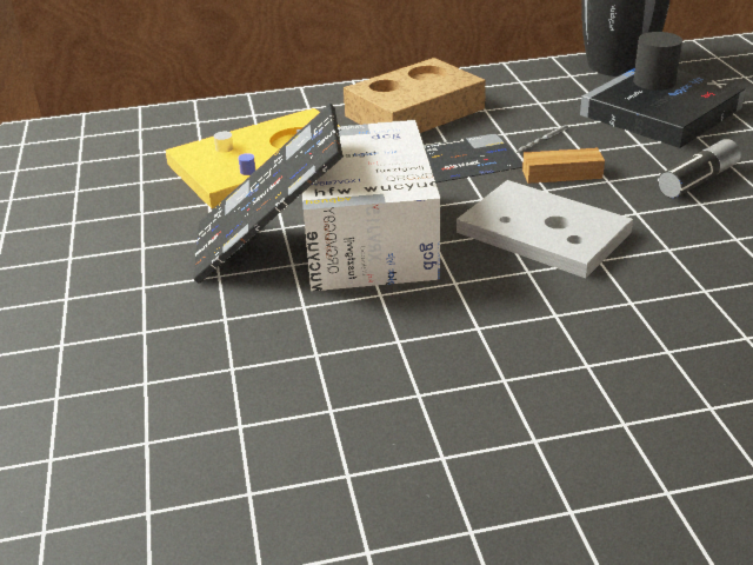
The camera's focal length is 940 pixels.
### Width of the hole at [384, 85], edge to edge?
roughly 2.3 cm

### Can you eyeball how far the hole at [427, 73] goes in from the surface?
roughly 0.7 cm

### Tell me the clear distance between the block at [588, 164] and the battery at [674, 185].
roughly 3.6 cm

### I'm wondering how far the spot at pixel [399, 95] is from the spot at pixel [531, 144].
roughly 10.3 cm

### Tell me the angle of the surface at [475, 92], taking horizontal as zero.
roughly 90°

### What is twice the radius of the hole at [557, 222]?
roughly 1.5 cm

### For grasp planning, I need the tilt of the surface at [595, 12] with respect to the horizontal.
roughly 86°

